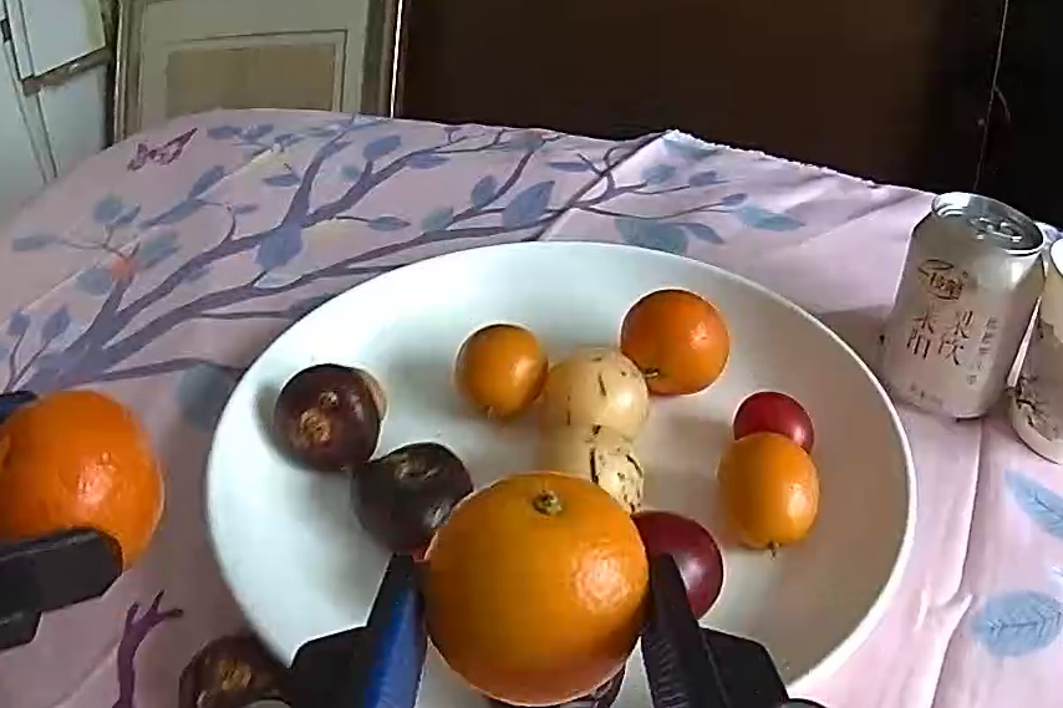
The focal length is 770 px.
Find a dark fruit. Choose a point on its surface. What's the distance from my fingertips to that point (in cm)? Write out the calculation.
Where the fingertips would meet: pixel (542, 595), depth: about 12.9 cm
Dark fruit: pixel (402, 498), depth: about 25.7 cm
Forward = object depth - fingertip depth = 25.7 - 12.9 = 12.8 cm
Right of the fingertips: about -4.6 cm
Down from the fingertips: about 0.3 cm
Distance = sqrt(forward^2 + right^2 + down^2) = sqrt(12.8^2 + (-4.6)^2 + 0.3^2) = 13.6 cm
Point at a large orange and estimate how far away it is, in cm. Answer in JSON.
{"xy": [540, 565], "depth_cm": 10.3}
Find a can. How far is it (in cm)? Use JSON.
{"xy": [969, 290], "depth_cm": 28.0}
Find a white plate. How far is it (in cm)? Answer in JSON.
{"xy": [298, 559], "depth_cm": 25.2}
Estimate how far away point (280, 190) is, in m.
0.502
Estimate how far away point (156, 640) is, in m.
0.237
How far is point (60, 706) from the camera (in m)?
0.212
